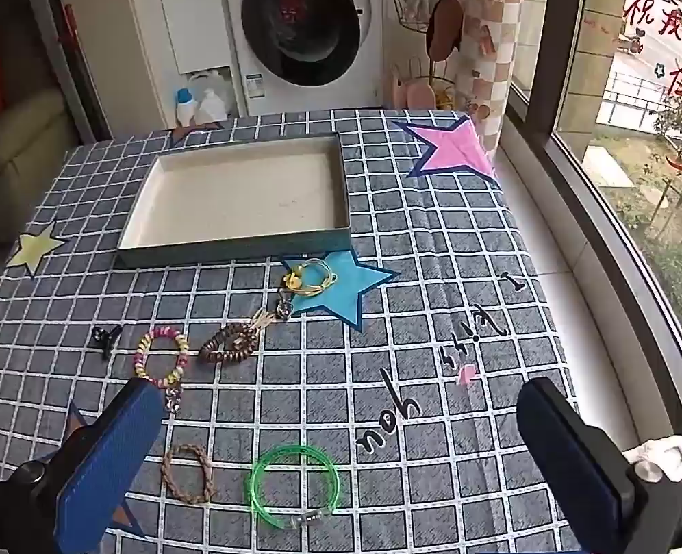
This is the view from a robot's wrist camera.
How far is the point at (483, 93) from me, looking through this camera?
115.2 centimeters.

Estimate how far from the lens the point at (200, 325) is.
42.0 centimeters.

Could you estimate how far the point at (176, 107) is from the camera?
149.6 centimeters.

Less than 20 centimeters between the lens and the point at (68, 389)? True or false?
False.

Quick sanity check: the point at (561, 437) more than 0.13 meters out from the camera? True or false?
False.

